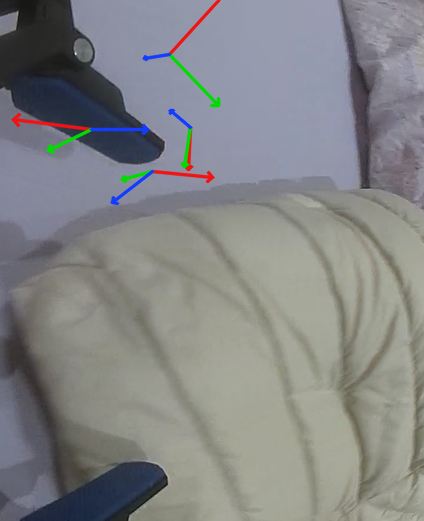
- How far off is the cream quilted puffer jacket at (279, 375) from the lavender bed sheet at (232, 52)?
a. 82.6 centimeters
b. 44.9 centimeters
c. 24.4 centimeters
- c.
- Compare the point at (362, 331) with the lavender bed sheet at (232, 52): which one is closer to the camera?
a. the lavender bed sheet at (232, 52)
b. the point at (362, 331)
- b.
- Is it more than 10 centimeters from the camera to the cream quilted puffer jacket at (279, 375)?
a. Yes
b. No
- a.
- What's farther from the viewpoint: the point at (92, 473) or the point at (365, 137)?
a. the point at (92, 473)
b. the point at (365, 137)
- b.
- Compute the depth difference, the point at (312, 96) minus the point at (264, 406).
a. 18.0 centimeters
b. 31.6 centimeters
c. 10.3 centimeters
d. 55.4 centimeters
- a.
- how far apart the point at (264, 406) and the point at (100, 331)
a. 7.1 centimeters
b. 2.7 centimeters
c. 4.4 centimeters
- a.
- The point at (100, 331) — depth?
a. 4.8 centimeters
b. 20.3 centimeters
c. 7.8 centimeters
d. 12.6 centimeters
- d.
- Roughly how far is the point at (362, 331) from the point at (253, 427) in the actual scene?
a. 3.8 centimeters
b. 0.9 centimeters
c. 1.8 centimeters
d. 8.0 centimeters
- d.
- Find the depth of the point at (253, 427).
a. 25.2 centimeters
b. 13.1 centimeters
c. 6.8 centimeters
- b.
